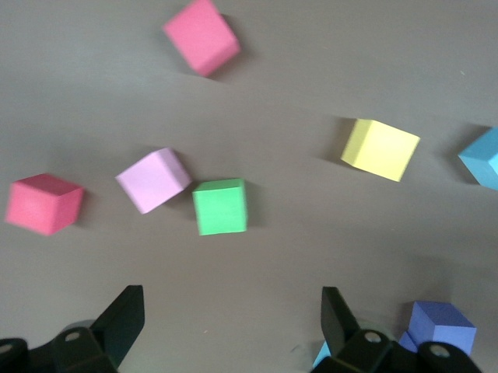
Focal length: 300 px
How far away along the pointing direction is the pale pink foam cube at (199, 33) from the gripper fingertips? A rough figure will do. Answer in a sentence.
The fingertips would draw even with the pale pink foam cube at (199, 33) after a forward move of 20 cm.
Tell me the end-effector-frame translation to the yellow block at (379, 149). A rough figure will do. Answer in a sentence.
In the end effector's own frame, reaching the yellow block at (379, 149) takes a move of 17 cm right, 9 cm up and 21 cm forward.
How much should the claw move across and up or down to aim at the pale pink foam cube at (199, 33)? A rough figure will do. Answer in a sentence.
Getting the TCP in line with the pale pink foam cube at (199, 33) takes 5 cm left and 23 cm up.
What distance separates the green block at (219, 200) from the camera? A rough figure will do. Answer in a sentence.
The estimated depth of the green block at (219, 200) from the camera is 39 cm.
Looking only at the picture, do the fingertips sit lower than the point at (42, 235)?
Yes.
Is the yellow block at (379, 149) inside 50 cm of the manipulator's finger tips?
Yes.
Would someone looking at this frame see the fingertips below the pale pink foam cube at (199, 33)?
Yes.
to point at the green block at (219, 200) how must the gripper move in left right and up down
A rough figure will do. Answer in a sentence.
To face the green block at (219, 200) head-on, the hand should translate 3 cm left and 3 cm up.
